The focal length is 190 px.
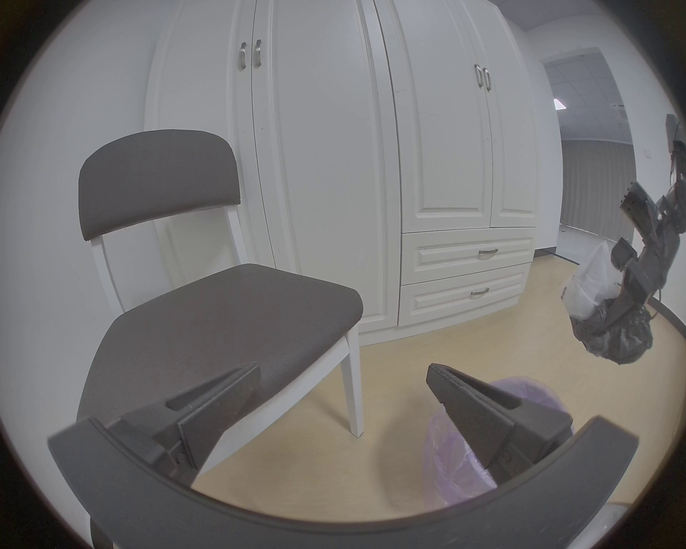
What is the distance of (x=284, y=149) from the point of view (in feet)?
1.39

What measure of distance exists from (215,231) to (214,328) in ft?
1.33

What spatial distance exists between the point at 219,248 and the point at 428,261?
68.2cm

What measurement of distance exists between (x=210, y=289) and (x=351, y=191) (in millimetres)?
425

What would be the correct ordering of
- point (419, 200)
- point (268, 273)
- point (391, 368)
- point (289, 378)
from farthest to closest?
point (391, 368)
point (419, 200)
point (268, 273)
point (289, 378)

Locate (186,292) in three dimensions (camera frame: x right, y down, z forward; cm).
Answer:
(-31.0, 3.3, 30.1)

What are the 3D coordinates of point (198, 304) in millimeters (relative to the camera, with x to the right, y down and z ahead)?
(-228, 46, 247)

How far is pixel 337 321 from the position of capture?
0.661ft

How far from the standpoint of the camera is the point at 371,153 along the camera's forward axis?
45.8cm

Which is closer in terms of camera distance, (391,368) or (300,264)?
(300,264)

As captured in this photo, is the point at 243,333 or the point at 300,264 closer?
the point at 243,333

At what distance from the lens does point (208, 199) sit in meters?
0.35

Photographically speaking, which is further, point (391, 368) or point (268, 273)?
point (391, 368)

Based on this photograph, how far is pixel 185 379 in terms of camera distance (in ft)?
0.39

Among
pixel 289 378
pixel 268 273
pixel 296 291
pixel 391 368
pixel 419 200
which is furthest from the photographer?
pixel 391 368

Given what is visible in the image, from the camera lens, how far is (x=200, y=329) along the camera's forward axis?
0.19m

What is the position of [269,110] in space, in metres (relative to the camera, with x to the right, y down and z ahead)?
(-0.195, -0.444, 0.376)

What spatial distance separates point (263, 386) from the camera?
13.1cm

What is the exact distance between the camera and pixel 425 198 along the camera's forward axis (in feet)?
1.73

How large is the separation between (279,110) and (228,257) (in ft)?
1.46

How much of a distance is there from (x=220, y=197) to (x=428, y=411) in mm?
806

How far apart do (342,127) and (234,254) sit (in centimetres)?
47.4

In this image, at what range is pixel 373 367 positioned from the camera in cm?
62.7
